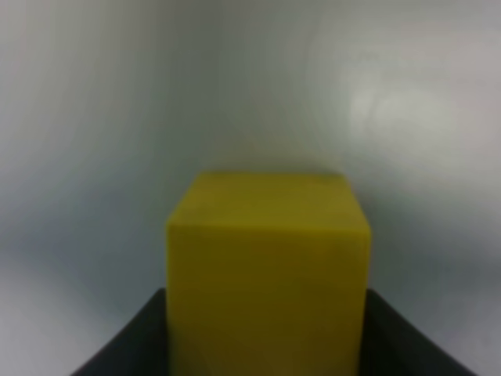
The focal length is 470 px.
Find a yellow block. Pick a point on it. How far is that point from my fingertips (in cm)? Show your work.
Where the fingertips would meet: at (267, 306), depth ≈ 12.4 cm
Yellow block: at (268, 254), depth ≈ 9.8 cm
Forward = object depth - fingertip depth = 9.8 - 12.4 = -2.6 cm
Right of the fingertips ≈ 0.0 cm
Down from the fingertips ≈ -1.7 cm
Straight-line distance = √(forward² + right² + down²) = √((-2.6)² + 0.0² + (-1.7)²) = 3.1 cm
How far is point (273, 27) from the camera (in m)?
0.118
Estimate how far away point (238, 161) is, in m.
0.131
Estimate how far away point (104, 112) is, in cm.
12.9
